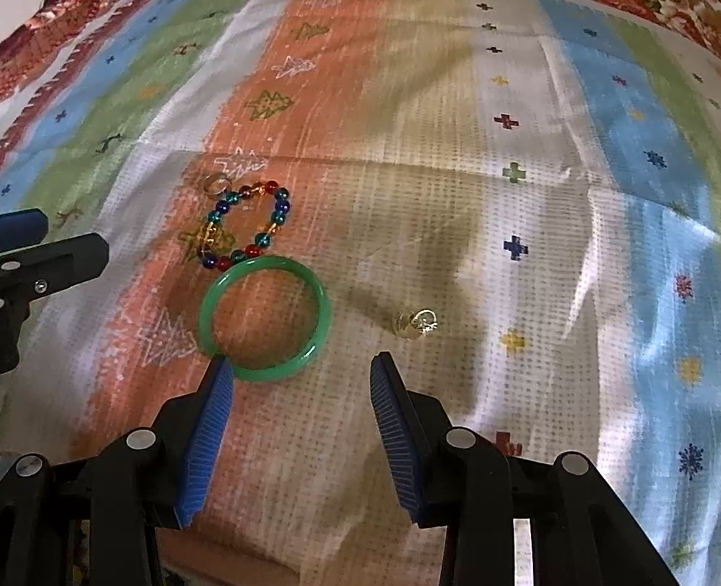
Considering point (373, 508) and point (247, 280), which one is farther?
point (247, 280)

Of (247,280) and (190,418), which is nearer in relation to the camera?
(190,418)

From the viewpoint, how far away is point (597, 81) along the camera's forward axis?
295 mm

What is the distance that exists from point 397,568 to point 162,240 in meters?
0.239

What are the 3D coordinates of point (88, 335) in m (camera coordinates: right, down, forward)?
(-0.170, 0.030, 0.204)

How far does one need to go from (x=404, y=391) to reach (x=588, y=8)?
0.614m

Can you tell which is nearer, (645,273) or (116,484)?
(116,484)

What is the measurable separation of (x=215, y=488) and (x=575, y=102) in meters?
0.388

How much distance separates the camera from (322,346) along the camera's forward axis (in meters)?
0.204

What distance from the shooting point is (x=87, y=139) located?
29.1cm

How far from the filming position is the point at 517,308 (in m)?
0.207

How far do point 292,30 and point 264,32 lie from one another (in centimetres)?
3.2

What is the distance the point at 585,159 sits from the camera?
0.246m

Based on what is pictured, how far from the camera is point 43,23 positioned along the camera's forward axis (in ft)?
1.561

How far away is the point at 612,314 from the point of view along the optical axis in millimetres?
200

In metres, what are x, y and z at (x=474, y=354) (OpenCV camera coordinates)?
(0.059, 0.032, 0.195)

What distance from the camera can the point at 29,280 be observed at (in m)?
0.092

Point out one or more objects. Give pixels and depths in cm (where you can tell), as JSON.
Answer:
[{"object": "green bangle", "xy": [265, 321]}, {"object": "bedspread", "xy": [628, 174], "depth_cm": 24.0}]
